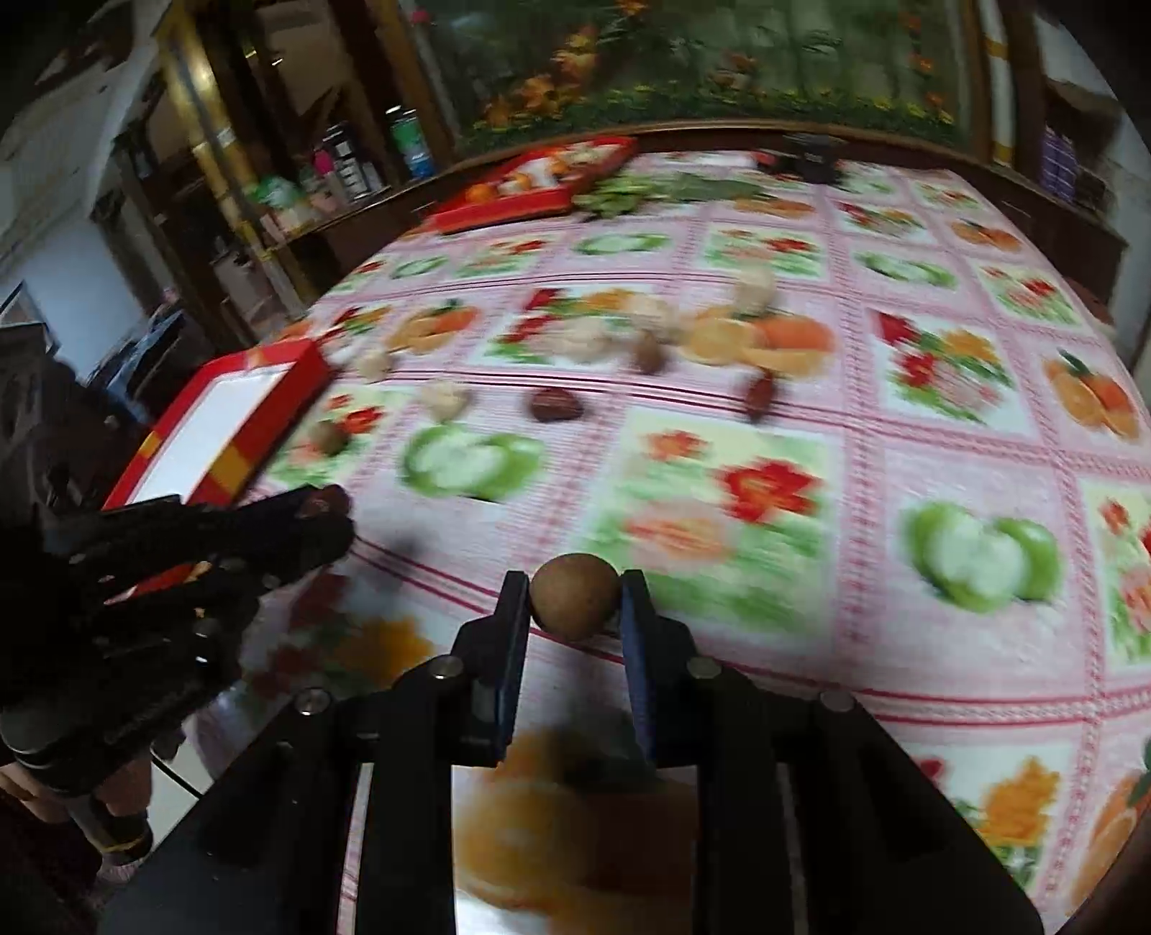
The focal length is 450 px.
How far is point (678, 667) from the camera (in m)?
0.078
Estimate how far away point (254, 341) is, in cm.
291.5
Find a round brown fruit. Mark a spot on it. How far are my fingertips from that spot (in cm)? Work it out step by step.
Where the fingertips would meet: at (573, 597), depth: about 12.9 cm
Round brown fruit: at (574, 595), depth: about 10.8 cm
Forward = object depth - fingertip depth = 10.8 - 12.9 = -2.1 cm
Right of the fingertips: about 0.0 cm
Down from the fingertips: about -0.6 cm
Straight-line distance = sqrt(forward^2 + right^2 + down^2) = sqrt((-2.1)^2 + 0.0^2 + (-0.6)^2) = 2.2 cm
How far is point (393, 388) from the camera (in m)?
0.278
